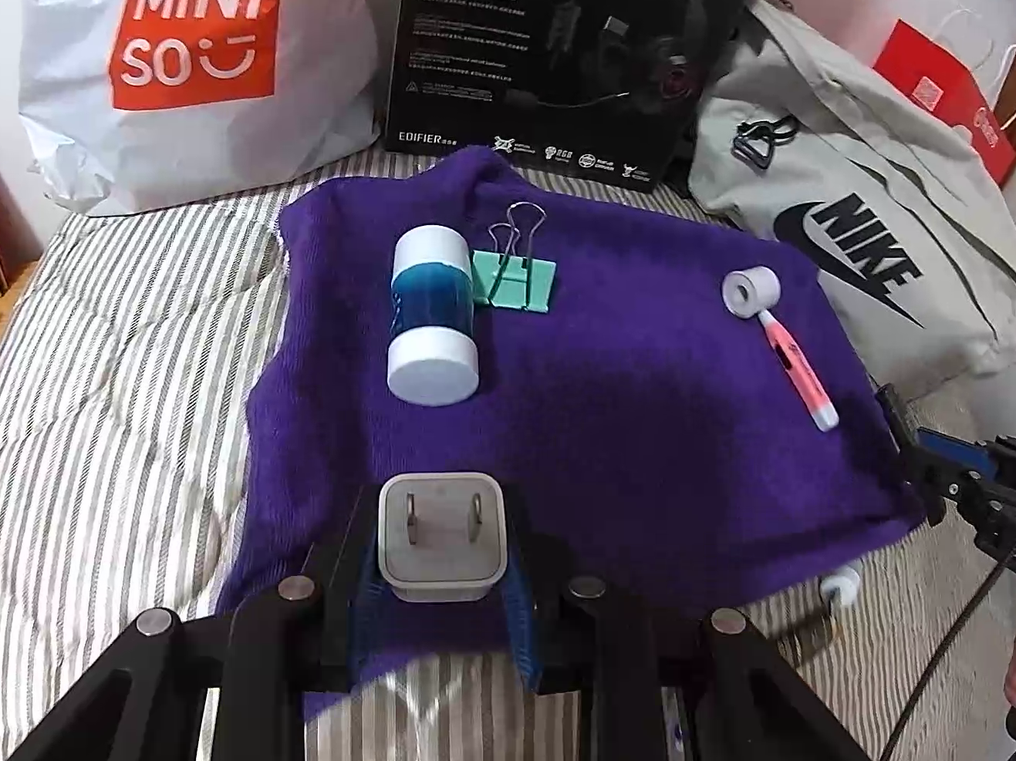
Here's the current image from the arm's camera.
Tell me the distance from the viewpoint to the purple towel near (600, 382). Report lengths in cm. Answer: 21.7 centimetres
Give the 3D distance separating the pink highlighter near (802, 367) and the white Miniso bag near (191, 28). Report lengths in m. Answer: 0.375 metres
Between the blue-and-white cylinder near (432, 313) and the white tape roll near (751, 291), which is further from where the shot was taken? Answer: the white tape roll
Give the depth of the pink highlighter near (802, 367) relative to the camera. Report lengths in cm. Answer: 23.2 centimetres
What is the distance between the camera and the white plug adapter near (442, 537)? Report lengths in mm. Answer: 97 millimetres
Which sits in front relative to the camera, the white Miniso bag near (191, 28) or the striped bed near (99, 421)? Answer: the white Miniso bag
